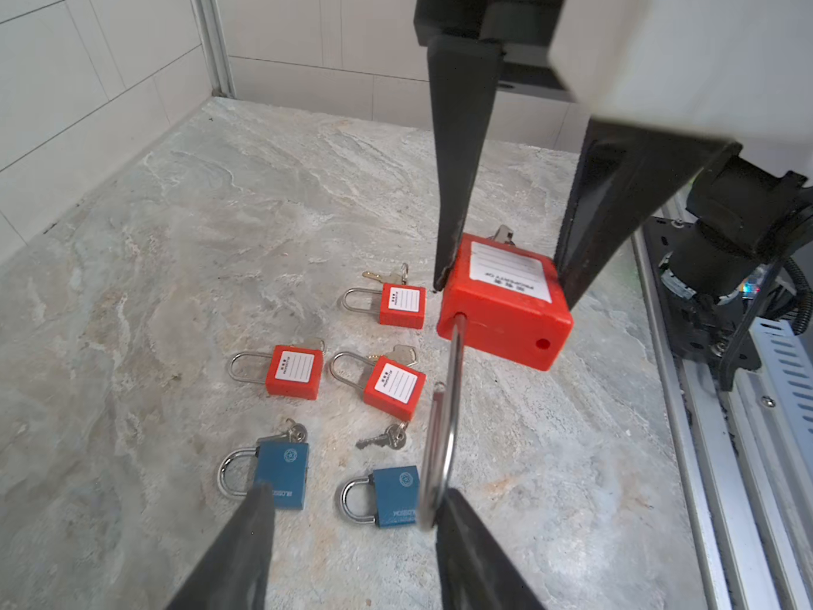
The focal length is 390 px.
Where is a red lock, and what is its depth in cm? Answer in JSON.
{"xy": [503, 285], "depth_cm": 12.5}
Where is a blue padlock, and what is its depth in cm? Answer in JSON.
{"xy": [281, 469], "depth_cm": 30.4}
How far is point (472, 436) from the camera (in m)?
0.335
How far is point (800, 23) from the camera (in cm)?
3.7
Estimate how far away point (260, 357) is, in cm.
38.8
